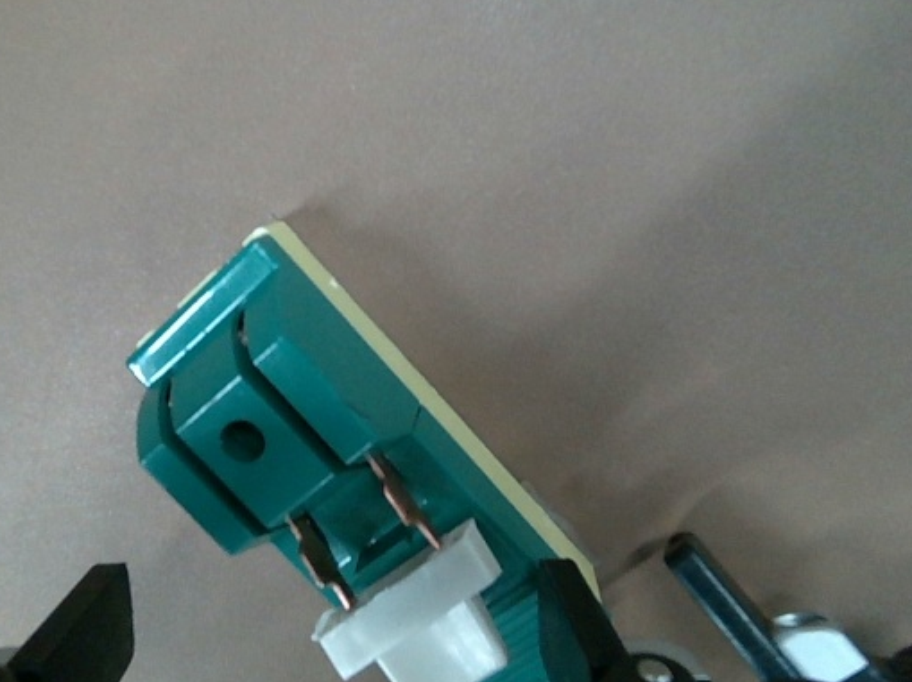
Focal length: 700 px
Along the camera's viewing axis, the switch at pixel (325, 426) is 12.7 cm out.
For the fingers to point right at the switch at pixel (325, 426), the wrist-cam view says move up.
